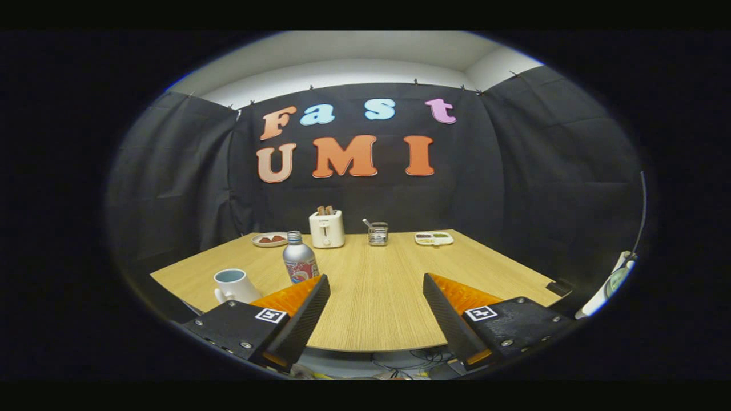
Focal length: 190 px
Which of the toaster at (x=327, y=229) and the cup at (x=235, y=284) is the camera farther from?
The toaster.
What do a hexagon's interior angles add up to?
The interior angles of a hexagon add up to 720 degrees.
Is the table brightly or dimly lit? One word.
Brightly
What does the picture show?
A fisheye view of a gripper over a wooden table with a mug, a bottle, a toaster and dishes, in front of a black curtain with colourful letters.
